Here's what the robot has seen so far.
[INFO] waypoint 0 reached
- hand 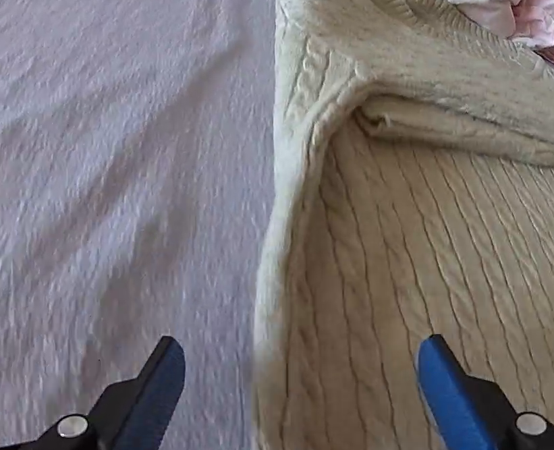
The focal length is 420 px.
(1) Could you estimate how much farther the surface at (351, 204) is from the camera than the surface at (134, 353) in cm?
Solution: ~5.1 cm
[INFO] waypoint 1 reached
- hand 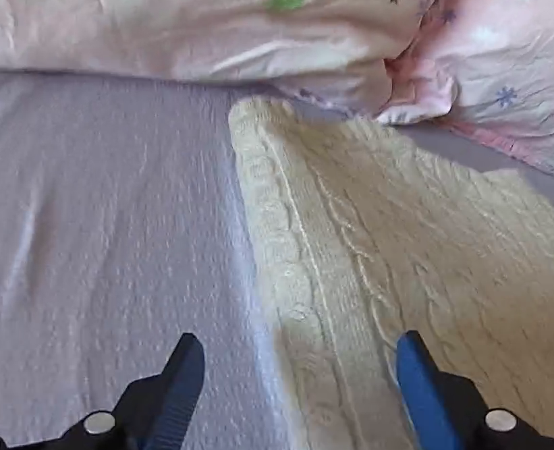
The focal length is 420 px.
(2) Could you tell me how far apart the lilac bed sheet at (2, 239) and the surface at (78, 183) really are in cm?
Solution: ~4.9 cm
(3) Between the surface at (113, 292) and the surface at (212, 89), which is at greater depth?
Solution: the surface at (212, 89)
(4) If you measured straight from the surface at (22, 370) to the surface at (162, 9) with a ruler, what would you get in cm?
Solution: ~19.3 cm
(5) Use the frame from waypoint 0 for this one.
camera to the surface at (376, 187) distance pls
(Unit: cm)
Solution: ~19.0 cm
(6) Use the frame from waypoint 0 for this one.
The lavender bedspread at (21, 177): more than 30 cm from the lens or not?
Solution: no
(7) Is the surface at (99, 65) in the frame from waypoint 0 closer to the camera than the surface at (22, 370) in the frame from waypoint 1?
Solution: no
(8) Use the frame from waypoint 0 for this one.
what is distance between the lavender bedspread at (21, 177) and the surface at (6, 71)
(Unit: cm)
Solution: ~9.1 cm
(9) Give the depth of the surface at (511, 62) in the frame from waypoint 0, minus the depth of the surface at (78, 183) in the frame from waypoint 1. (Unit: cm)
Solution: 16.7 cm
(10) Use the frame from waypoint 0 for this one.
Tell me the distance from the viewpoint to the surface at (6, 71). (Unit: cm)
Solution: ~19.4 cm
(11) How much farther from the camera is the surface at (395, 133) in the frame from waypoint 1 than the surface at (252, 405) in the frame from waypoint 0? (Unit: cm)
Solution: 15.8 cm
